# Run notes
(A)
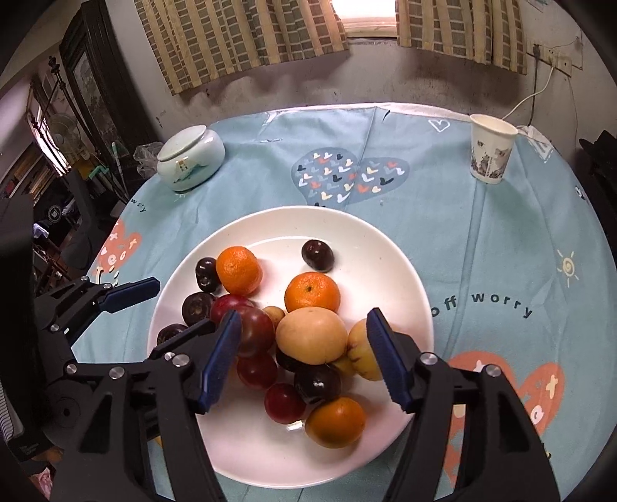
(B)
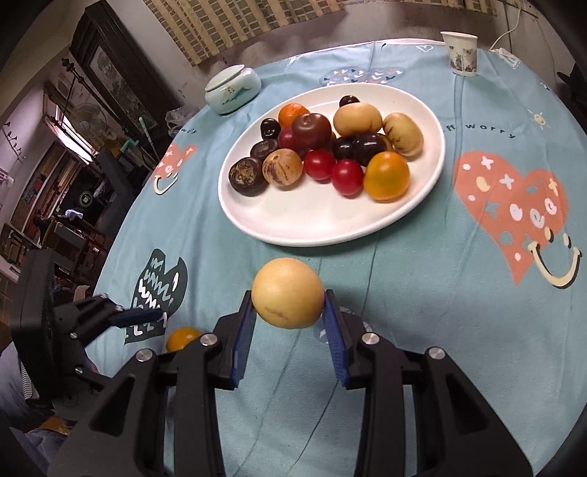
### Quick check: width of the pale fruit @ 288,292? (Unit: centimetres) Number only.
3.6

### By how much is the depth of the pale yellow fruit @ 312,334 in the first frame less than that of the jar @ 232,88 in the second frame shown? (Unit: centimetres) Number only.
25.8

